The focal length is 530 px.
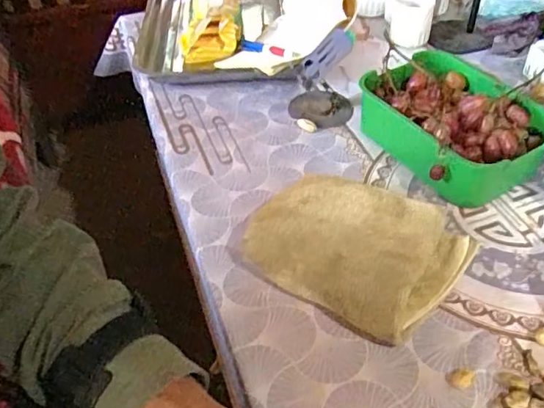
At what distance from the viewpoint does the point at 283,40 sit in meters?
0.881

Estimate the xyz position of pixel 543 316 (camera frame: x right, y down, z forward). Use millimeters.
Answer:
(258, 107, 499)

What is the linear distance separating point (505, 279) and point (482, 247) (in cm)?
4.5

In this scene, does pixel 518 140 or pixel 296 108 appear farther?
pixel 296 108

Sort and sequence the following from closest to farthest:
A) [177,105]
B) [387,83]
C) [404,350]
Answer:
[404,350] → [387,83] → [177,105]

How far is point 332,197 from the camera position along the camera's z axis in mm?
562

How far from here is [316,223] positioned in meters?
0.546

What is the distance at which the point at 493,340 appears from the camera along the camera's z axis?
19.05 inches

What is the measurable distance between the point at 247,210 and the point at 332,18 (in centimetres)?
37.7

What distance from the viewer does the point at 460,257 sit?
20.14 inches

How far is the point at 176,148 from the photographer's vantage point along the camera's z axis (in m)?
0.696

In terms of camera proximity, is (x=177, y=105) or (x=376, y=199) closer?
(x=376, y=199)

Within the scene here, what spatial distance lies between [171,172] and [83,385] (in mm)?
372

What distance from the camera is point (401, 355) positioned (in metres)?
0.476

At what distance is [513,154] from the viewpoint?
23.07 inches

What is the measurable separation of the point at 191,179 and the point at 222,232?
94mm

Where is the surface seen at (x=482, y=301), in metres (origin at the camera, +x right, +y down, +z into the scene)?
(0.206, 0.095, 0.513)

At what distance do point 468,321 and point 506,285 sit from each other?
0.062 meters

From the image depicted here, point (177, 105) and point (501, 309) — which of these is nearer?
point (501, 309)

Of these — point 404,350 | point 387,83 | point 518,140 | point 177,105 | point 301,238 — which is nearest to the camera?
point 404,350

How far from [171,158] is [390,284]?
1.100 ft

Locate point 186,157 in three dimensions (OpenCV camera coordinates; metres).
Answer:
(-0.107, -0.059, 0.676)

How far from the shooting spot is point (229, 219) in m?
0.604
